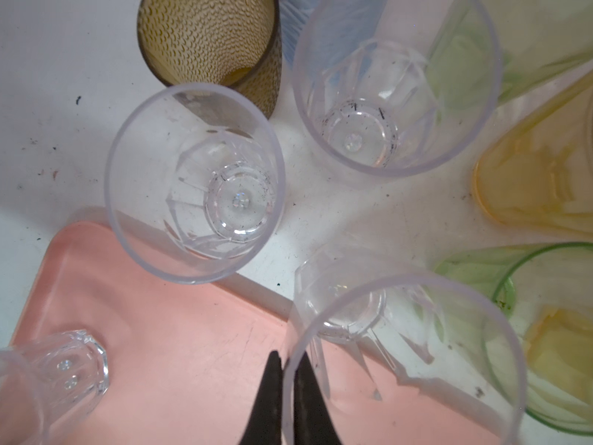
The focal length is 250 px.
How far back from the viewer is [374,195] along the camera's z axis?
0.192 meters

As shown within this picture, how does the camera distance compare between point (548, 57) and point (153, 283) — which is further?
point (153, 283)

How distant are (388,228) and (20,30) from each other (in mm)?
363

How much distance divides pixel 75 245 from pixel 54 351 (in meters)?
0.077

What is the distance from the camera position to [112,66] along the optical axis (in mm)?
207

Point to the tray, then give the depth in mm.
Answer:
[192, 347], 193 mm

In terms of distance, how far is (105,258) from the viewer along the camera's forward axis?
0.199 m

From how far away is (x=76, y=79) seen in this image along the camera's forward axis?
20.9 cm

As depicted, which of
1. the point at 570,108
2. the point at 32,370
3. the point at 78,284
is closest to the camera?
the point at 570,108

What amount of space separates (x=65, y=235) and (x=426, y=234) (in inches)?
11.18

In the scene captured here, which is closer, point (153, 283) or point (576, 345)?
point (576, 345)

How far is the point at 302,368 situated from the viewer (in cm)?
8.1

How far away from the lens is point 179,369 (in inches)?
7.60

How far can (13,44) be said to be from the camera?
214 mm

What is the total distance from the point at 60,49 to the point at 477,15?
309 mm

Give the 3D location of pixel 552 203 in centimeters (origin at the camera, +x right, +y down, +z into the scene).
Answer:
(12.0, -0.8, 12.3)

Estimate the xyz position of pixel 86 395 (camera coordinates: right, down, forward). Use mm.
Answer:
(-157, 121, 179)

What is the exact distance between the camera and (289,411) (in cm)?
7.8

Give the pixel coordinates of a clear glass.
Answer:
(401, 366)
